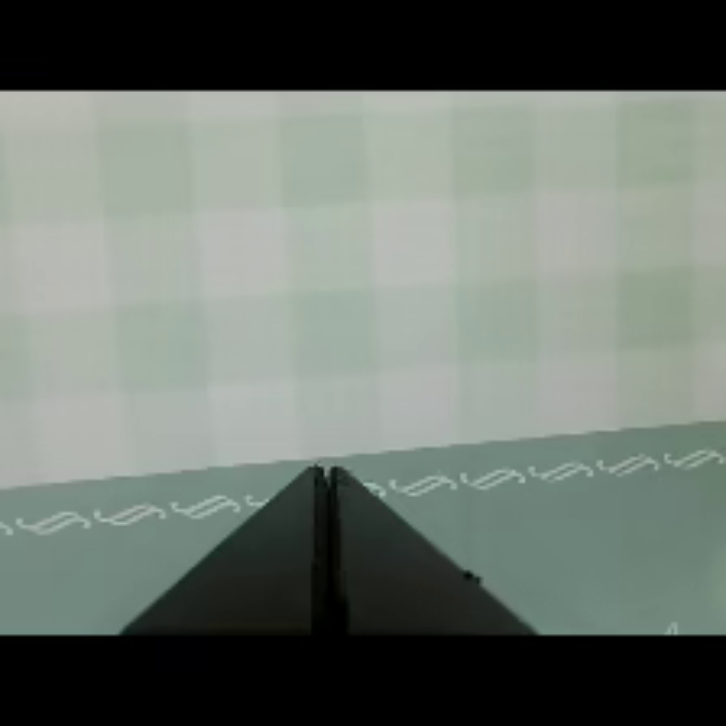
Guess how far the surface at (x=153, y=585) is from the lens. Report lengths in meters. The depth of the surface at (x=153, y=585) is 0.374 meters.
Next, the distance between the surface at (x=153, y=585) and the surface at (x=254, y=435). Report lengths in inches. The surface at (x=254, y=435) lies at a distance from the surface at (x=153, y=585) of about 3.4 inches.
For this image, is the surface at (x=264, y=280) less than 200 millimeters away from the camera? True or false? false
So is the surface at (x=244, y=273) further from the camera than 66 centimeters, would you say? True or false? false
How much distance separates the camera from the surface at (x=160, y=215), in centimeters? In camera coordinates, the surface at (x=160, y=215) has a depth of 34.6 centimeters.
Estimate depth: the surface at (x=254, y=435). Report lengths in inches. The depth of the surface at (x=254, y=435) is 14.5 inches.
